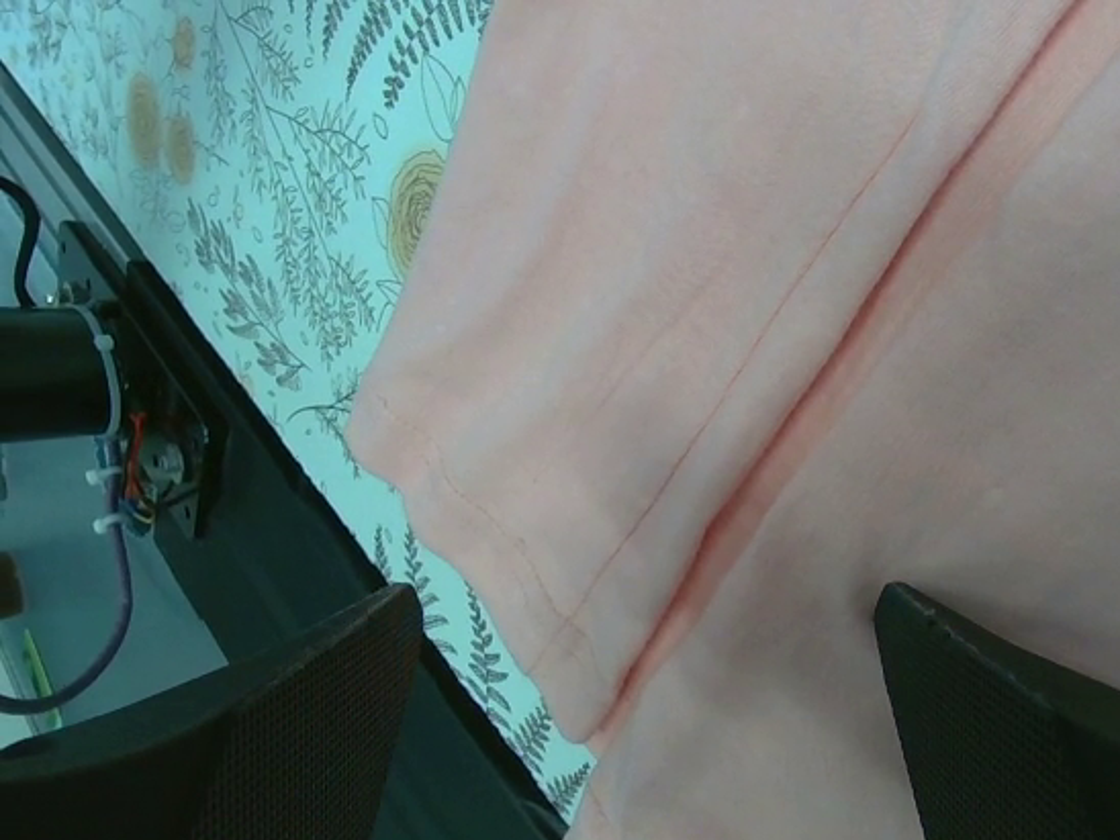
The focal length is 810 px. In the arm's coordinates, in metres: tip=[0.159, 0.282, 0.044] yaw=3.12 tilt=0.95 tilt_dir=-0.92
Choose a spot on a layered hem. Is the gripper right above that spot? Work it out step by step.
Layered hem: at (708, 556)
Where the gripper would land: (748, 567)
Offset right in the image ≈ -0.011 m
Offset up in the image ≈ 0.001 m
Image right, in the arm's axes = (cos(yaw), sin(yaw)) = (cos(3.12), sin(3.12)) = (-1.000, 0.022)
Image up, in the arm's axes = (-sin(yaw), cos(yaw)) = (-0.022, -1.000)
Move = offset right × image right + offset up × image up = -0.011 × (-1.000, 0.022) + 0.001 × (-0.022, -1.000) = (0.011, -0.001) m
New position = tip + move = (0.159, 0.282) + (0.011, -0.001) = (0.170, 0.281) m
Length of the move = √(0.011² + (-0.001)²) = 0.011 m
Lined up (within 0.02 m)? 0.011 < 0.02, so yes
